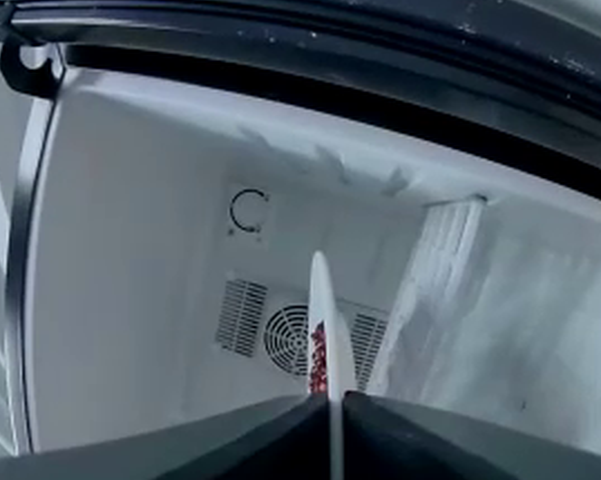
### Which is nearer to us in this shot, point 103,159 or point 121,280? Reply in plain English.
In the comparison between point 103,159 and point 121,280, the closer to the camera is point 103,159.

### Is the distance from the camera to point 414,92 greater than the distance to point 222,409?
no

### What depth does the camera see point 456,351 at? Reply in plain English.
From the lens, point 456,351 is about 340 mm away.

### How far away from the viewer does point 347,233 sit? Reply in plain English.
Point 347,233 appears at a camera distance of 346 mm.

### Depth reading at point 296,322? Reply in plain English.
Point 296,322 sits 356 mm from the camera.

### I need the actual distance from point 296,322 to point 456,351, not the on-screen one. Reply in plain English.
The distance from point 296,322 to point 456,351 is 181 mm.

